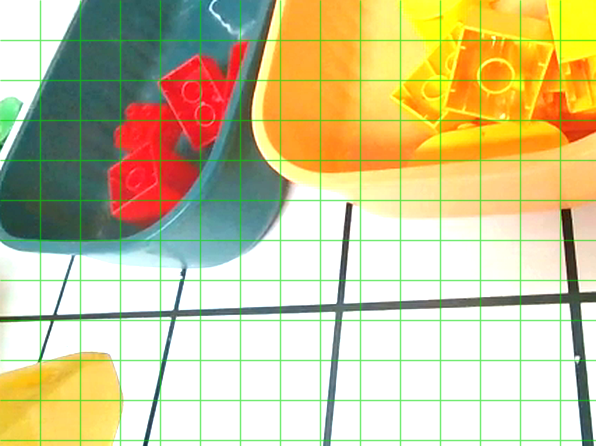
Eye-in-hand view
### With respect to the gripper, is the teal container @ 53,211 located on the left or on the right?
left

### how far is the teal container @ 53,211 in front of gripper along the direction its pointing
20.6 centimetres

